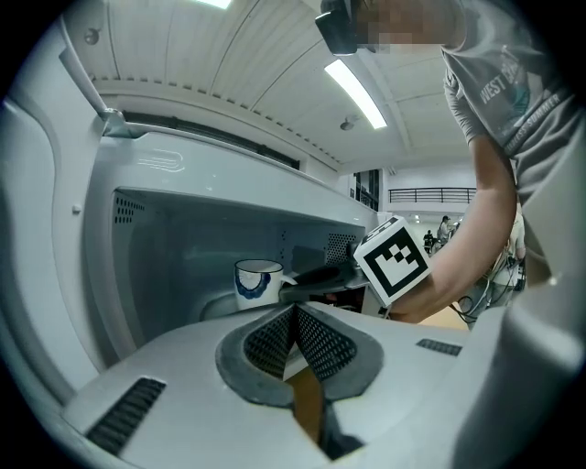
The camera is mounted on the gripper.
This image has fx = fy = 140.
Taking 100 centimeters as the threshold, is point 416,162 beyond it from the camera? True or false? true
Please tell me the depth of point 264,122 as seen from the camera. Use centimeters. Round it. 206 centimeters
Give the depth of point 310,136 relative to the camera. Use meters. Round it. 2.52 meters
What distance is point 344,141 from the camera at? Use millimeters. 2579 millimeters
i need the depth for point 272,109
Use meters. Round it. 1.83 meters
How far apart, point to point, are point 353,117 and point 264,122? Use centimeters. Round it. 156 centimeters
